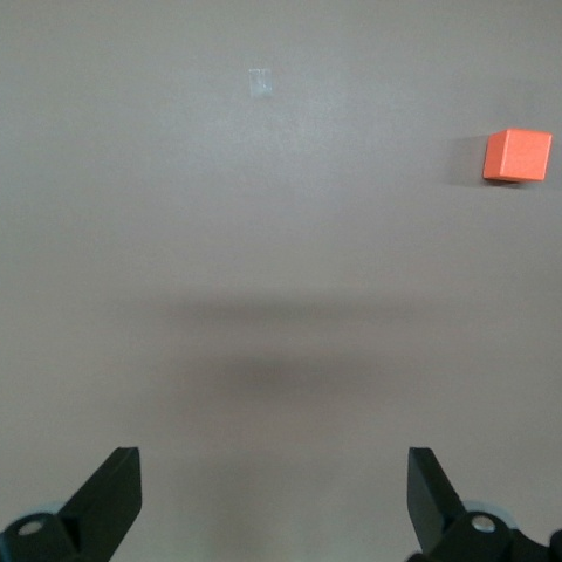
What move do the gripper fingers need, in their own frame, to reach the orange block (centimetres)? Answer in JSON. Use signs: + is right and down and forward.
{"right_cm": 23.5, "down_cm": -17.5, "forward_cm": 32.9}
